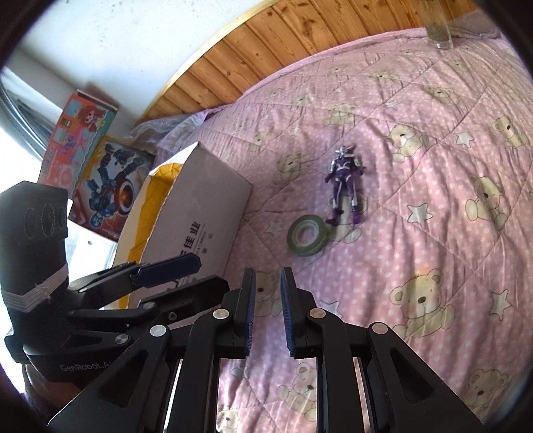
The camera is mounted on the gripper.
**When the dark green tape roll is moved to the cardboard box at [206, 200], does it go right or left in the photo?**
Left

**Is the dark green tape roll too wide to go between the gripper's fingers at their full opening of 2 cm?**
Yes

